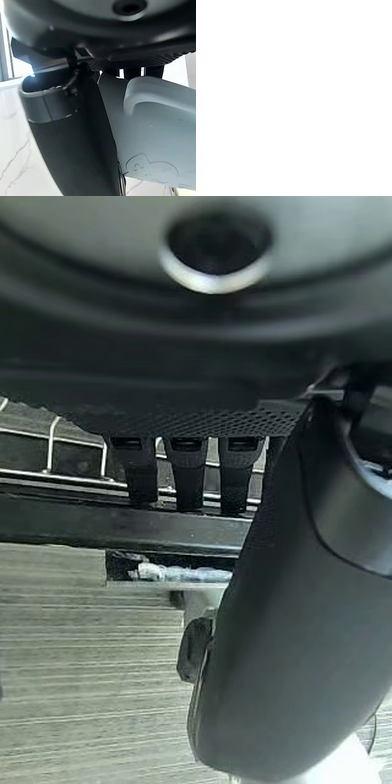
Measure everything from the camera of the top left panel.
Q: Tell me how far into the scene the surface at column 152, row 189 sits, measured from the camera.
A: 83.0 cm.
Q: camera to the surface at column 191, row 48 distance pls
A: 5.2 cm.
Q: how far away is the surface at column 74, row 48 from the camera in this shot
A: 5.6 cm.
